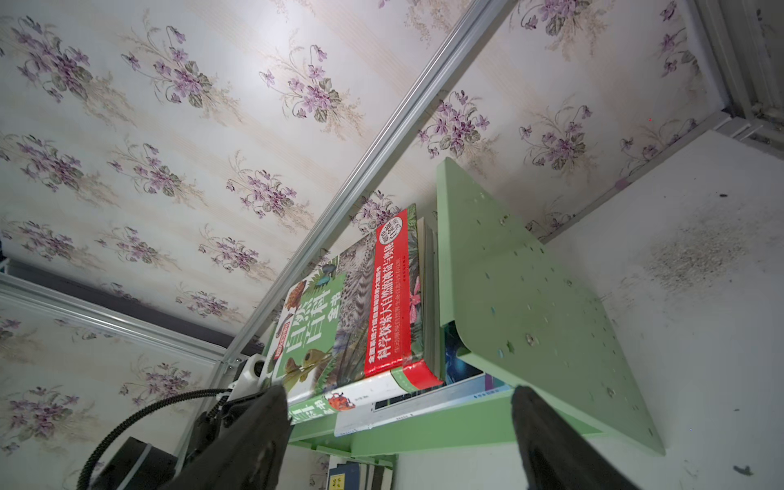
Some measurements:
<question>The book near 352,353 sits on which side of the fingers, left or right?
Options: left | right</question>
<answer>left</answer>
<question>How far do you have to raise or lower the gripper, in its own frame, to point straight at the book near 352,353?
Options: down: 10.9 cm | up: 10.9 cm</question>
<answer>down: 10.9 cm</answer>
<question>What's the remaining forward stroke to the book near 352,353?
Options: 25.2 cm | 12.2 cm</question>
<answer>12.2 cm</answer>
